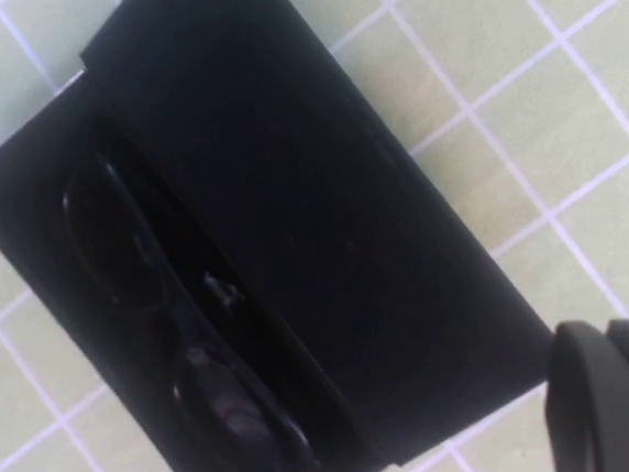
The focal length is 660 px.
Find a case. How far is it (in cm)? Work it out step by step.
Location: (331, 218)
Edge pixels: (83, 51), (408, 462)
Apparent size = sqrt((408 - 83)**2 + (462 - 51)**2) = 524 px
Physical size ~ 16.8 cm
Depth = focal length * physical size / apparent size = 660 * 16.8 / 524 = 21.2 cm
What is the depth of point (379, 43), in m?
0.245
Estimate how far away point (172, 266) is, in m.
0.224
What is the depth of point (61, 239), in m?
0.230
